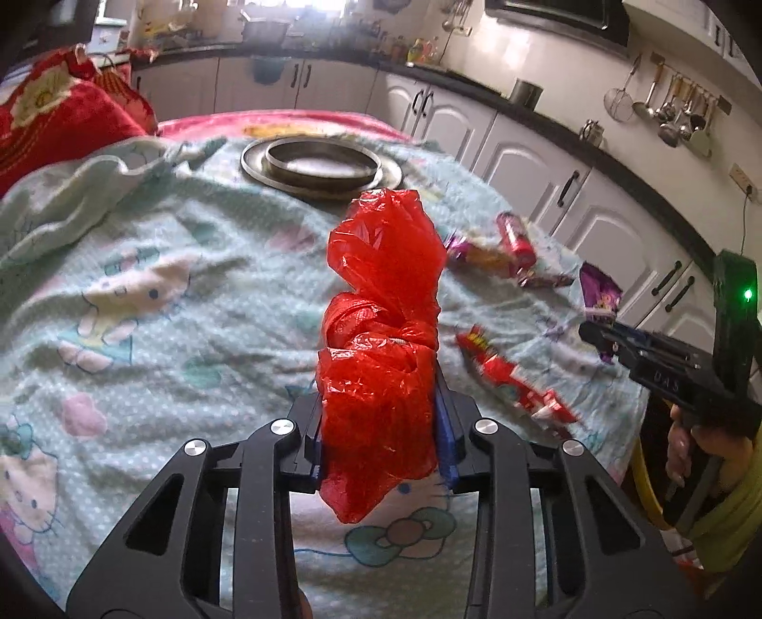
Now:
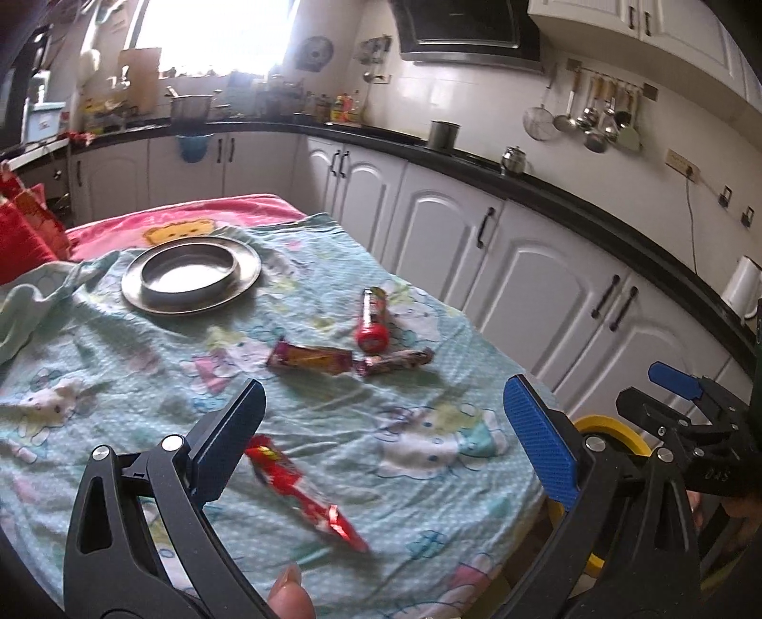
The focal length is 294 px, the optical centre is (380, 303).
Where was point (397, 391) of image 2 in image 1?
[547, 305]
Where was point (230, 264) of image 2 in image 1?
[370, 165]
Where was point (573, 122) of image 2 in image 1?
[651, 111]
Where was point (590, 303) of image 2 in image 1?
[653, 281]
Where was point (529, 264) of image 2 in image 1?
[604, 232]
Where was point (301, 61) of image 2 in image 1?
[379, 1]
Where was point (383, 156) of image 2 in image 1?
[470, 102]
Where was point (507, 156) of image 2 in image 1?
[587, 128]
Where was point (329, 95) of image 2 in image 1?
[406, 37]
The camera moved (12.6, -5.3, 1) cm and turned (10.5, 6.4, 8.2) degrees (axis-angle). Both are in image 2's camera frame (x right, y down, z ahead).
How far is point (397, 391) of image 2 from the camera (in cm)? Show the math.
In image 1: (547, 305)
Lens distortion: too large to triangulate
Depth by eye ≈ 27.1 cm
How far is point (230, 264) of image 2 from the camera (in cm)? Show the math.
In image 1: (370, 165)
Lens distortion: too large to triangulate
Depth by eye ≈ 35.4 cm
